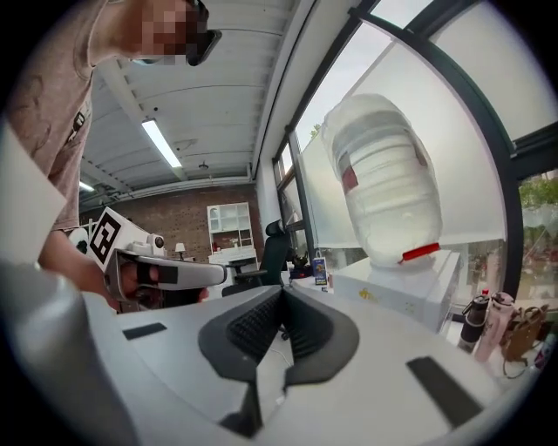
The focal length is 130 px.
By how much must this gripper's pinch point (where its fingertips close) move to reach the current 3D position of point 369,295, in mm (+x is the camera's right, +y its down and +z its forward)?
(198, 114, 132)

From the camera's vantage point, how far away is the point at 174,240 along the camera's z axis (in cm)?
278.8

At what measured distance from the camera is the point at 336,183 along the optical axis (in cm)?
117.1

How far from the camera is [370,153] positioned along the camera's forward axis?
0.250 m

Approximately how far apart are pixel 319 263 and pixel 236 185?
3003mm

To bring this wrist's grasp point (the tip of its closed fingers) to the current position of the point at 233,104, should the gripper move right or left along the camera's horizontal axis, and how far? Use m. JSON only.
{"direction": "left", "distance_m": 0.705}

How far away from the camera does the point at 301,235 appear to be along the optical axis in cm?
215.3

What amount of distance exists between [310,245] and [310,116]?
160.6 centimetres

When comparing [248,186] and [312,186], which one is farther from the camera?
[248,186]

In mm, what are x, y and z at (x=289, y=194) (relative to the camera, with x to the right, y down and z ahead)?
(132, -475, 2387)

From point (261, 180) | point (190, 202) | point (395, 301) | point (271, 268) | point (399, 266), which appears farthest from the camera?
point (190, 202)

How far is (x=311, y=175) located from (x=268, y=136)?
1.102 metres

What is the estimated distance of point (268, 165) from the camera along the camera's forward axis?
262.6 centimetres

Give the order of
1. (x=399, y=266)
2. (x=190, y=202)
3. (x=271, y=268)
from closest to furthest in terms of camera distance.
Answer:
(x=399, y=266)
(x=271, y=268)
(x=190, y=202)

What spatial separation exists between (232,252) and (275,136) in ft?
8.311

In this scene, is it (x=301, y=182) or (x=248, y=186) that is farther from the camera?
(x=248, y=186)

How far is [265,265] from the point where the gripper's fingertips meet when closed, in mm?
1433

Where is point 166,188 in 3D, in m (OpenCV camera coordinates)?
(-2.891, -0.800, 2.636)

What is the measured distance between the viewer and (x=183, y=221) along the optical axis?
9.561 ft

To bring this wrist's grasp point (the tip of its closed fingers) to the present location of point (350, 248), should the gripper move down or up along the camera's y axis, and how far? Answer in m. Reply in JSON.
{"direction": "down", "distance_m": 0.213}

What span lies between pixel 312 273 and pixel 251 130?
2537 millimetres

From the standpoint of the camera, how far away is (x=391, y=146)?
217mm

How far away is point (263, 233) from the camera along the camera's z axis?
3.231 meters

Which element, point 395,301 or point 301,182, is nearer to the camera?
point 395,301

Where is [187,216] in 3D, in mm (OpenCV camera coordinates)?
(-2428, -105, 2963)

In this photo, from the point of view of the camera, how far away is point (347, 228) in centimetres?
111.3

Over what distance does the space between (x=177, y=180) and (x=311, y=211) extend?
11.400 feet
